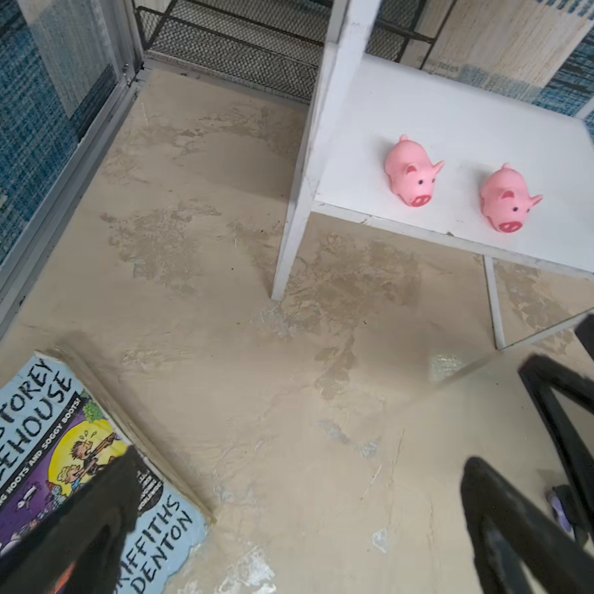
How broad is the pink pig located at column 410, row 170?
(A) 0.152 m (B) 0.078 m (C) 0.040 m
C
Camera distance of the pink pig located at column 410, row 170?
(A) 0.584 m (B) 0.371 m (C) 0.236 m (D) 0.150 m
C
